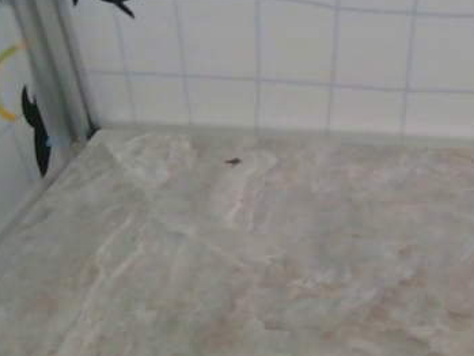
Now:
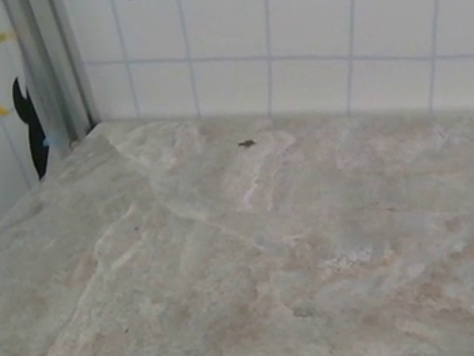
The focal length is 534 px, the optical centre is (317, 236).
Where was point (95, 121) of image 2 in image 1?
[95, 125]
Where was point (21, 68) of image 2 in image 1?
[29, 76]
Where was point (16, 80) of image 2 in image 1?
[25, 88]
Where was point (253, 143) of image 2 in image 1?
[239, 161]
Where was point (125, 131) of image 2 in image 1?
[123, 140]
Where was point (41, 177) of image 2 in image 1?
[43, 175]
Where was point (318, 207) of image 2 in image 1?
[292, 229]
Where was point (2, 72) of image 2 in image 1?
[12, 81]
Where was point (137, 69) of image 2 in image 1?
[136, 81]
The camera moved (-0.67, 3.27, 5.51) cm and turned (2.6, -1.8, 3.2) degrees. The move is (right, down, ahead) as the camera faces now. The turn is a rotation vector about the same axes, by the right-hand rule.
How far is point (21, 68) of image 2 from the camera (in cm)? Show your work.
Same point in image 1: (29, 76)
Lens distortion: small
Corrected for the turn = (29, 76) rotated by (-2.6, 1.8, -3.2) degrees = (46, 120)
Parallax in y = 120 − 68 = 52 px
Pixels from centre = 120 − 236 = -116 px
Depth = (focal length × move down − pixels from centre × move ahead) ÷ parallax = (534 × 3.27 − (-116) × 5.51) ÷ 52 = (1746.18 − (-639.16)) ÷ 52 = 2385.34 ÷ 52 = 45.9 cm
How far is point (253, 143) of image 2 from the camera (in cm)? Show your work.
Same point in image 1: (239, 161)
Lens distortion: small
Corrected for the turn = (239, 161) rotated by (-2.6, 1.8, -3.2) degrees = (253, 190)
Parallax in y = 190 − 143 = 47 px
Pixels from centre = 190 − 236 = -46 px
Depth = (focal length × move down − pixels from centre × move ahead) ÷ parallax = (534 × 3.27 − (-46) × 5.51) ÷ 47 = (1746.18 − (-253.46)) ÷ 47 = 1999.64 ÷ 47 = 42.5 cm
